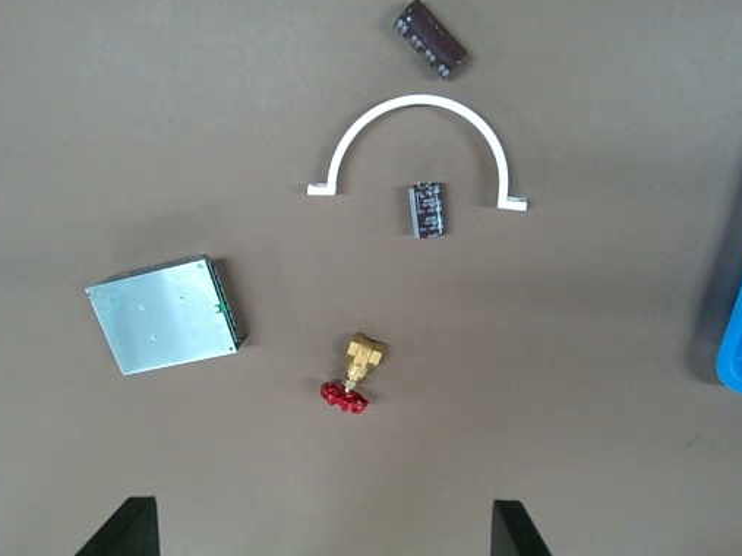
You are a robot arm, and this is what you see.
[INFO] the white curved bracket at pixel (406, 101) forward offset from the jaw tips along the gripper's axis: 13 inches.
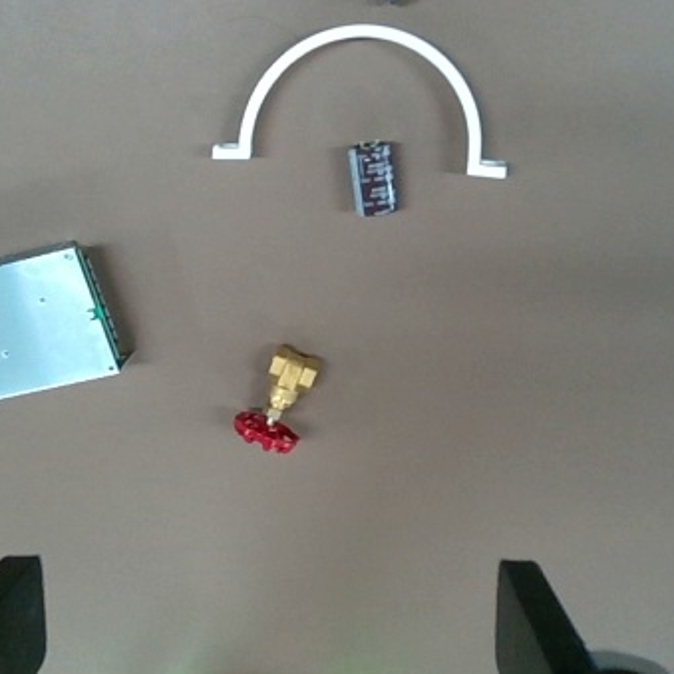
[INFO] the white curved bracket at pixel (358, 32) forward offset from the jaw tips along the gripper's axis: 14 inches.
